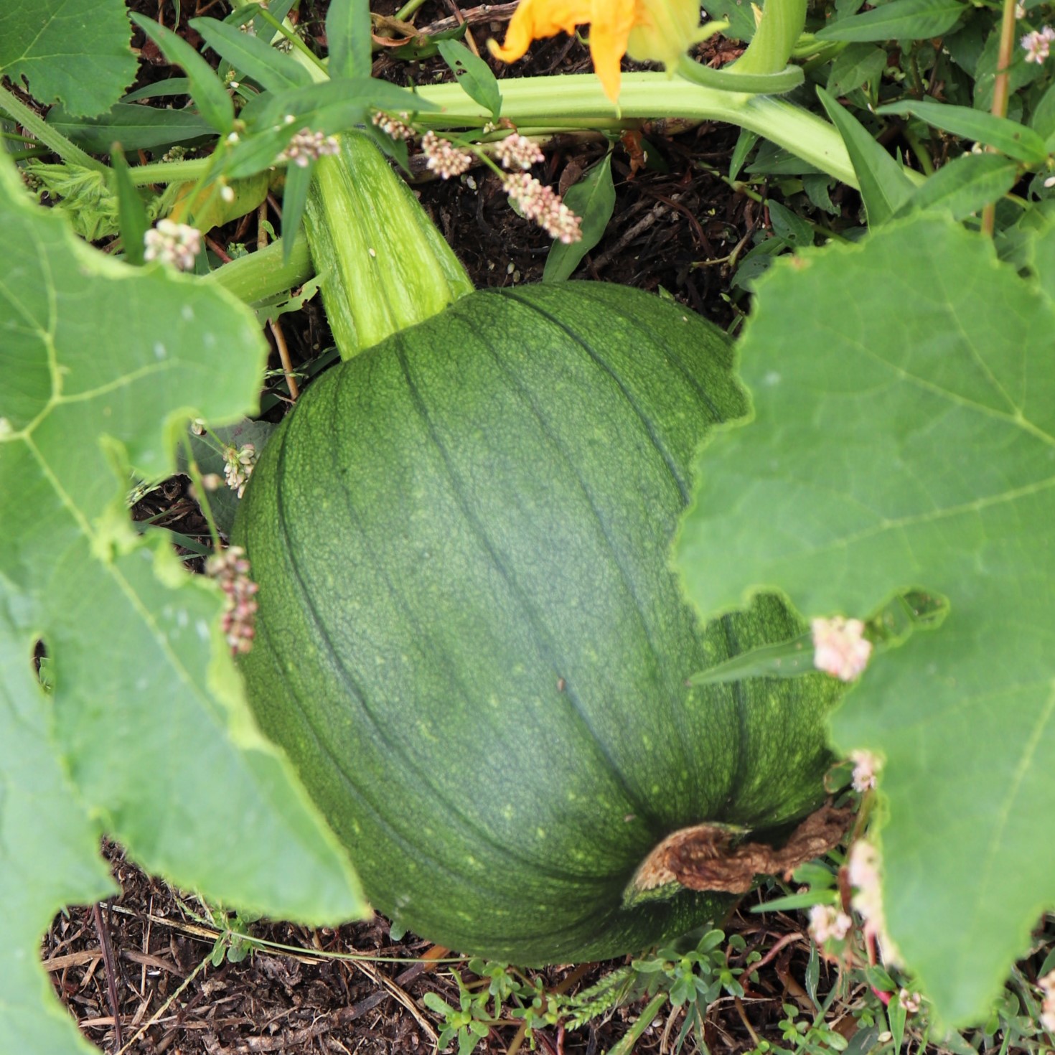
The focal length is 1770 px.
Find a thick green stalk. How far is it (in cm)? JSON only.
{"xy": [646, 105], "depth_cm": 56.1}
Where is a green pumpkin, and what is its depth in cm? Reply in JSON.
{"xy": [514, 626], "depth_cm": 48.0}
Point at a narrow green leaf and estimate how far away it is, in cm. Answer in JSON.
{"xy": [334, 105], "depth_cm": 46.6}
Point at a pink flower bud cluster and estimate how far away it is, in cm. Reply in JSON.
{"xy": [237, 596], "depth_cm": 43.0}
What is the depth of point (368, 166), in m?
0.568
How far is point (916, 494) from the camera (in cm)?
40.8
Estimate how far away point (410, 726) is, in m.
0.485
